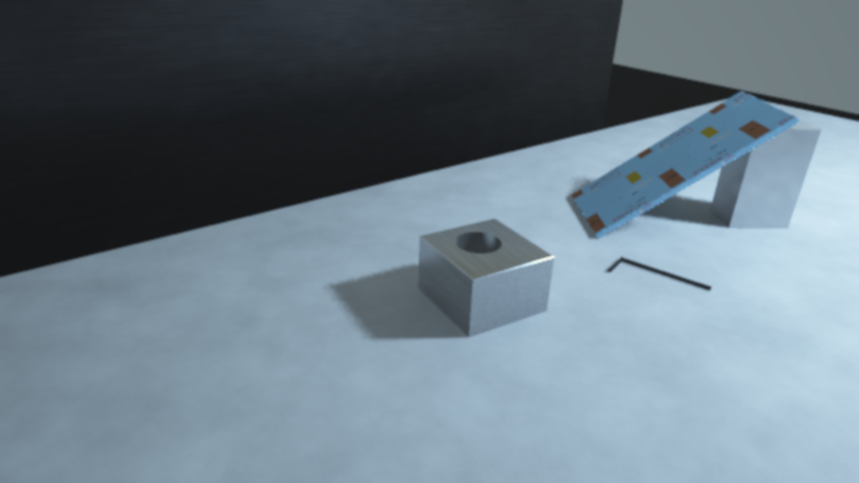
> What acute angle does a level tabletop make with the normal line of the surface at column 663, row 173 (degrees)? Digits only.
54
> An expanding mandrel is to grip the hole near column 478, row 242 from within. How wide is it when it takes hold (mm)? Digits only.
33
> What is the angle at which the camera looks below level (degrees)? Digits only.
27
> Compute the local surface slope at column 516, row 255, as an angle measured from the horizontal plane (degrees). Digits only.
0
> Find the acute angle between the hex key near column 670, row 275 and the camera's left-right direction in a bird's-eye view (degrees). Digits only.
38
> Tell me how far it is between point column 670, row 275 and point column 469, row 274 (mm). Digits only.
188
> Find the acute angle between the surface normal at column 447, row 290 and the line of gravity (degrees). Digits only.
90
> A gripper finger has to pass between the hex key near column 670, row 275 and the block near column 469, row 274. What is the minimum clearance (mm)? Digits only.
80
